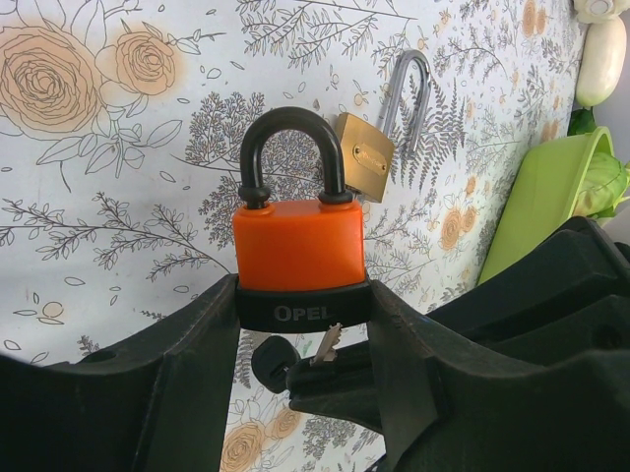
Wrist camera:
- Does the point at (332, 318) fall at a range of less than 20 cm from the camera? True or false?
- true
- From where this photo was taken, how far away is the point at (432, 217)? Give it in cm. Tell me briefly.
- About 37.4 cm.
- Could you estimate how far the point at (248, 231) is from the camera? Give it in cm. Tell me briefly.
- Maybe 12.0 cm.
- So is the point at (552, 205) further from the camera than 90 cm, would you say? True or false?
- false
- Give me the direct distance from the point at (552, 205) to the point at (32, 242). Give it in cm. Tell me briefly.
- 48.6 cm or so.
- How far would I have to move to get from the point at (148, 445) to the point at (432, 217) in a straight line? Give it in cm. Tell me briefly.
- Just about 34.6 cm.
